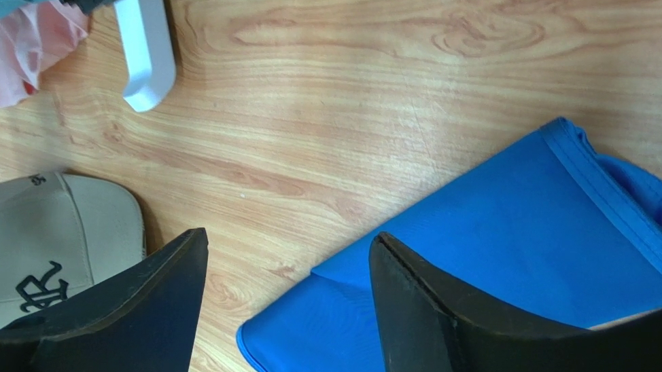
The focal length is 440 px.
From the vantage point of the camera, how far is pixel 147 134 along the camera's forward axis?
340 mm

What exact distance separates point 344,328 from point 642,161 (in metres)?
0.167

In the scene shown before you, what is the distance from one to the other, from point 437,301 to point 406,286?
0.015 meters

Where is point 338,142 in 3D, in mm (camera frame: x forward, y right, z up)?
(254, 3, 25)

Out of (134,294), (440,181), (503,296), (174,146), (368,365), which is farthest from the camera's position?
(174,146)

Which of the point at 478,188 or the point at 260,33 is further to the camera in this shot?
the point at 260,33

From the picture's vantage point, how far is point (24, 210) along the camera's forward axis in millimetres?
372

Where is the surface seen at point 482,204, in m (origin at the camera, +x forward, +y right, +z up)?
(0.197, 0.065, -0.008)

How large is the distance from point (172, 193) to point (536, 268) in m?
0.264

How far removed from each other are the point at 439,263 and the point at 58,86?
1.236ft

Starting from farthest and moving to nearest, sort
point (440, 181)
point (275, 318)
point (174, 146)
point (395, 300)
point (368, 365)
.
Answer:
point (174, 146) > point (275, 318) > point (368, 365) > point (440, 181) > point (395, 300)

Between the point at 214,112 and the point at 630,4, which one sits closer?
the point at 630,4

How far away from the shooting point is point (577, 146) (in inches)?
6.67

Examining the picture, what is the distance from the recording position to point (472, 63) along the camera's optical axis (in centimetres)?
20.7

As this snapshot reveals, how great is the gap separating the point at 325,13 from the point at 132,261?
246mm

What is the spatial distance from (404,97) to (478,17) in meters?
0.048

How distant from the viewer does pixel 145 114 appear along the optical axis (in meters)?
0.334

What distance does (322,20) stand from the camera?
0.238 metres

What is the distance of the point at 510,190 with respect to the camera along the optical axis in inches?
7.40

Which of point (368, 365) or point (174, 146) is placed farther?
point (174, 146)

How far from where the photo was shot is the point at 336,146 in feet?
0.835

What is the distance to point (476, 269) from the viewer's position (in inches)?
8.06

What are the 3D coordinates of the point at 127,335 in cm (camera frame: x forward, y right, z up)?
(7.6, -3.7, -2.7)
